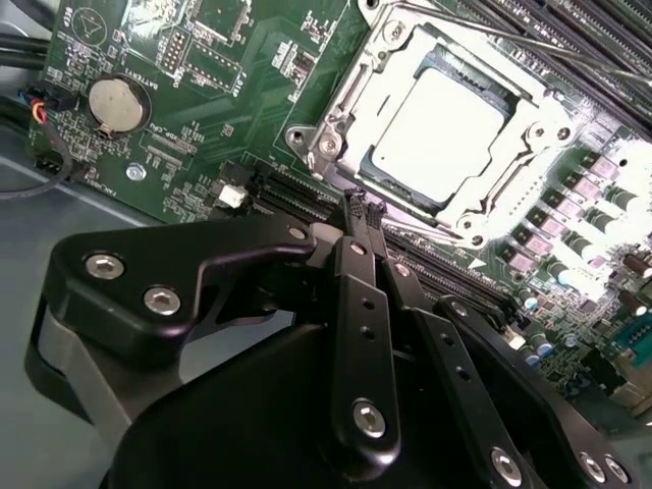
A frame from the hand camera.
the point at [164, 118] z distance from camera	0.160 metres
greater camera distance (the point at [141, 44], the point at [637, 364])	the point at [637, 364]
the point at [424, 296] depth from viewpoint	0.119 metres
viewer distance to the point at [257, 449]	0.061 metres
the point at [36, 88] to the point at [163, 288] straight line	0.117 metres
straight-line distance the point at [164, 118] to the point at [424, 296]	0.121 metres
